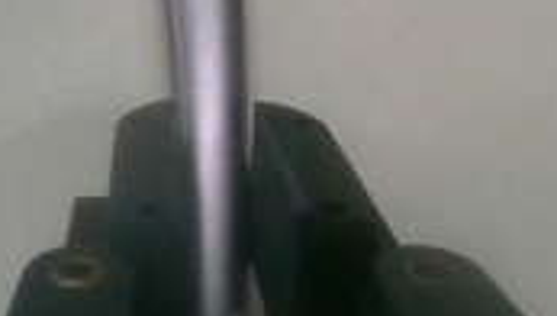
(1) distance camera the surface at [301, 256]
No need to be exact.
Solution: Roughly 78 millimeters
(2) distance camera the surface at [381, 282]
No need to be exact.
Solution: Roughly 73 millimeters
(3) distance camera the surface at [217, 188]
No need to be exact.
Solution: Roughly 95 millimeters
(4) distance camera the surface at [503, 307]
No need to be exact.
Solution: Roughly 71 millimeters
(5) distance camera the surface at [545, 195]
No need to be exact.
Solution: Roughly 132 millimeters
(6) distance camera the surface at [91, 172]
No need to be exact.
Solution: Roughly 112 millimeters
